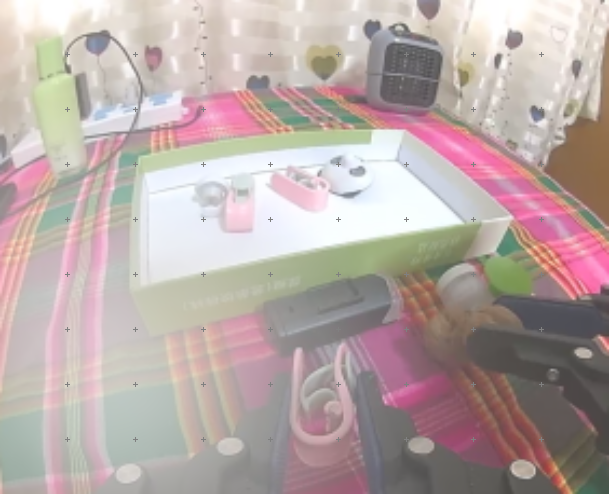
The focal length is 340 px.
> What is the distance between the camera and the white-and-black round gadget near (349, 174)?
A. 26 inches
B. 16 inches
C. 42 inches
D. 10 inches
D. 10 inches
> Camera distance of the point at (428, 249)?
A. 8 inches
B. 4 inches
A. 8 inches
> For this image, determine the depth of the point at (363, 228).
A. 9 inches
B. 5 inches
A. 9 inches
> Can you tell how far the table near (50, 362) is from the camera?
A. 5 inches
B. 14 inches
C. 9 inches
A. 5 inches
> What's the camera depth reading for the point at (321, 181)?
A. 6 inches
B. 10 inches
B. 10 inches
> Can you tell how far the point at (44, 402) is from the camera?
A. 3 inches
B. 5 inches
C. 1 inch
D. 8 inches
B. 5 inches
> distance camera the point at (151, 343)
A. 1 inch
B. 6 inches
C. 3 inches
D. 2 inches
B. 6 inches
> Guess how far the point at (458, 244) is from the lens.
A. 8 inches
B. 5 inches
A. 8 inches
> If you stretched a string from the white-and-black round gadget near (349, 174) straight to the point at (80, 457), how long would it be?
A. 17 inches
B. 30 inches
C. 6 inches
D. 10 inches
D. 10 inches
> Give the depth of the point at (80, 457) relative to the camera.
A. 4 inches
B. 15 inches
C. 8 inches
A. 4 inches
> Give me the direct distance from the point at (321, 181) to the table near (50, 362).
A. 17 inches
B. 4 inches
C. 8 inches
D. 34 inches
C. 8 inches
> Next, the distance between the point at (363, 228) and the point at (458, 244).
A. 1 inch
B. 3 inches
B. 3 inches
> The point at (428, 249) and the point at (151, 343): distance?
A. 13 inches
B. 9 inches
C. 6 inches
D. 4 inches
C. 6 inches
